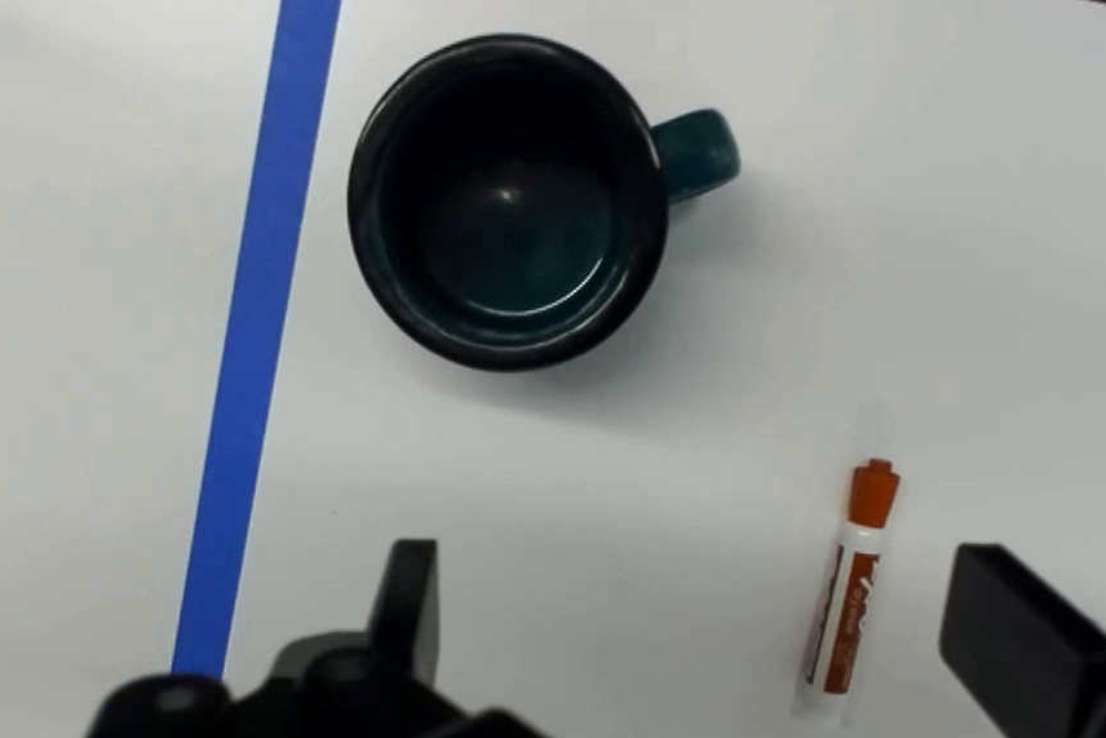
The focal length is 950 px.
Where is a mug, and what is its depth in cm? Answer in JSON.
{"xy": [509, 212], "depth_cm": 38.3}
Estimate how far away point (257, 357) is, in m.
0.407
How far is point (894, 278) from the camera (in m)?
0.392
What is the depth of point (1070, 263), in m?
0.389
